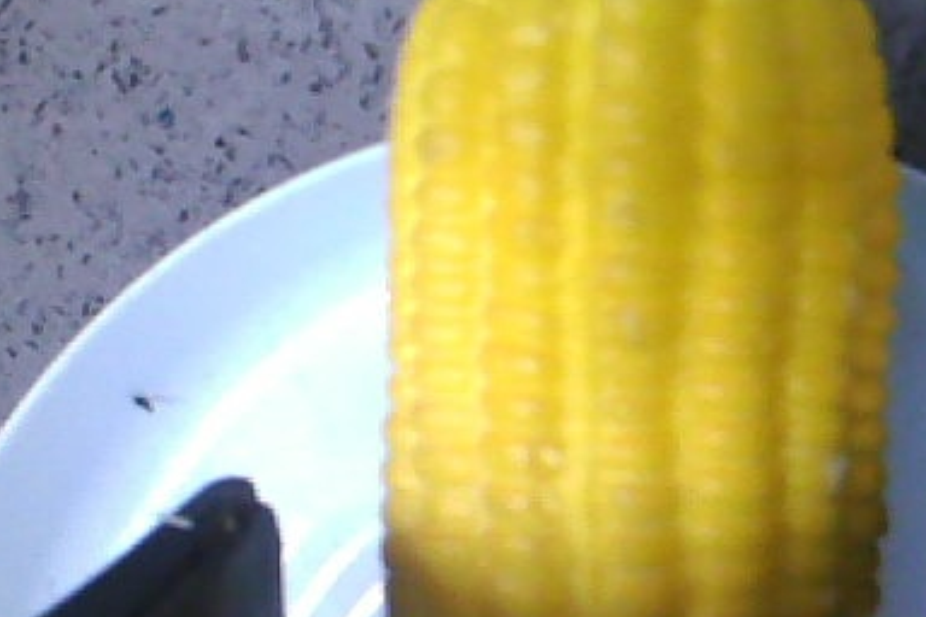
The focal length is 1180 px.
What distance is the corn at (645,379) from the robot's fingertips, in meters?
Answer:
0.028
